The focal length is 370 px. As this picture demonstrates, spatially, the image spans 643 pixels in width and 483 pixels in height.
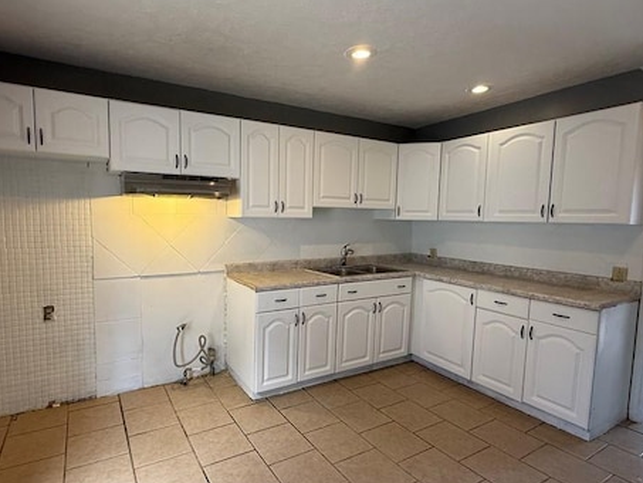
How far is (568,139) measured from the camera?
2.78 meters

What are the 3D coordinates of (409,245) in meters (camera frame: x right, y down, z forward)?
(0.98, 0.05, 4.39)

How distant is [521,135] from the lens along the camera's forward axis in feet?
9.94

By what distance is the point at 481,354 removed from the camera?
10.00 ft

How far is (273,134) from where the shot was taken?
2991 mm

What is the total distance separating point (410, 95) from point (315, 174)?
0.99 metres

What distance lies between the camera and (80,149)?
7.27 ft

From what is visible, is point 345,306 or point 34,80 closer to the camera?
point 34,80

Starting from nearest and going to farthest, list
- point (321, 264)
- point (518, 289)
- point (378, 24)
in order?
point (378, 24) < point (518, 289) < point (321, 264)

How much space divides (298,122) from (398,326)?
2102mm

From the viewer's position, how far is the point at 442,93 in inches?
122

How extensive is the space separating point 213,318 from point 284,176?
4.49 feet

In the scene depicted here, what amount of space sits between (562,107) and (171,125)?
116 inches

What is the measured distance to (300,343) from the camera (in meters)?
2.92

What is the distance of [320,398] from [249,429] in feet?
2.20

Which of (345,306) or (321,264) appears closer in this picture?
(345,306)

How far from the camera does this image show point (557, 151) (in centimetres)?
283

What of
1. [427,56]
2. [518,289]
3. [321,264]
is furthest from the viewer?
[321,264]

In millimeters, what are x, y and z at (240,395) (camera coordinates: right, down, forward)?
(-646, 1206, 2833)

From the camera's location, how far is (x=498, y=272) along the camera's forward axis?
139 inches

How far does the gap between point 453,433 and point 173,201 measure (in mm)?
2613

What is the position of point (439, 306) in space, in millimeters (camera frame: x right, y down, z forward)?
(1016, 574, 3376)

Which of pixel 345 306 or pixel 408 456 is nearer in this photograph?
pixel 408 456
